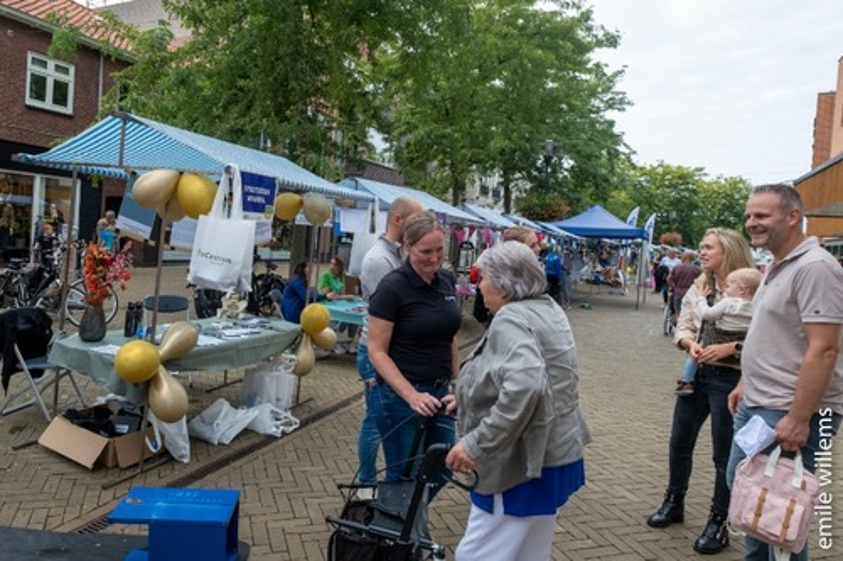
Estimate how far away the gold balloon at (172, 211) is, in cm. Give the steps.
Edges: (170, 198), (181, 220)
Real size ≈ 17.6 cm
Size in the image = √((181 - 170)² + (220 - 198)²) = 25 px
Focal length ≈ 680 px
Depth = focal length · real size / size in the image = 680 · 17.6 / 25 = 478.7 cm
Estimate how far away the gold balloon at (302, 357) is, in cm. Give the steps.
Edges: (307, 335), (301, 376)
Real size ≈ 38.9 cm
Size in the image = √((307 - 301)² + (376 - 335)²) = 41 px
Depth = focal length · real size / size in the image = 680 · 38.9 / 41 = 645.2 cm
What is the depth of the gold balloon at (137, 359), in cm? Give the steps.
Edges: (113, 362), (160, 361)
Real size ≈ 29.4 cm
Size in the image = √((160 - 113)² + (362 - 361)²) = 47 px
Depth = focal length · real size / size in the image = 680 · 29.4 / 47 = 425.4 cm
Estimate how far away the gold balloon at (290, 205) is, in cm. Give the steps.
Edges: (288, 192), (288, 221)
Real size ≈ 29.0 cm
Size in the image = 221 - 192 = 29 px
Depth = focal length · real size / size in the image = 680 · 29.0 / 29 = 680.0 cm
